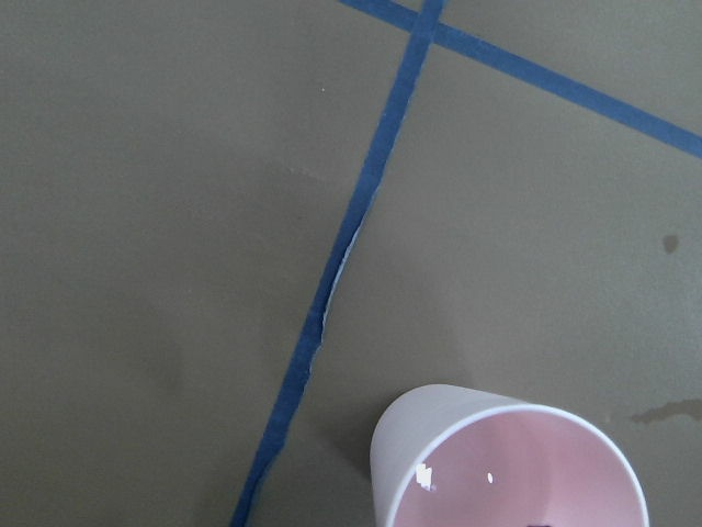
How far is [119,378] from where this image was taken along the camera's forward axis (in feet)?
0.684

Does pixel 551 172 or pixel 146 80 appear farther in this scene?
pixel 551 172

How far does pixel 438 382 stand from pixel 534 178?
4.03 inches

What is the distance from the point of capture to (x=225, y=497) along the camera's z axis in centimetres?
21.2

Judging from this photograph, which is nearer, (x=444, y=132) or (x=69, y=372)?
(x=69, y=372)

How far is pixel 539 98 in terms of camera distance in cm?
23.5

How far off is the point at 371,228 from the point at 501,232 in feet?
0.196

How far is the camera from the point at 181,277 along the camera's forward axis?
213mm

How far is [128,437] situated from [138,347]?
3.7 centimetres

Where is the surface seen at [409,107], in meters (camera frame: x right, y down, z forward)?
(0.026, -0.071, 0.227)

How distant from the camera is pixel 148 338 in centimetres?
21.0

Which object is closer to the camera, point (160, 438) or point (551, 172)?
point (160, 438)

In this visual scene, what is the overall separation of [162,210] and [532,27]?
186 millimetres

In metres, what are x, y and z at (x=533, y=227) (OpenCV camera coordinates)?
(0.083, -0.018, 0.232)

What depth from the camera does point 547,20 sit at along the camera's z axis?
0.237m

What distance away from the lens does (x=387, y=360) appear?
22.2cm

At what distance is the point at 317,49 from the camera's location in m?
0.223

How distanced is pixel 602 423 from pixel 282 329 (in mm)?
152

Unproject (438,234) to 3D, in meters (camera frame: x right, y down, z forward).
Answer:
(0.039, -0.014, 0.227)

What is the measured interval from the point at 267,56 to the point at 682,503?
0.911 feet

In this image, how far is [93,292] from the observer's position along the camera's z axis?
0.684 ft
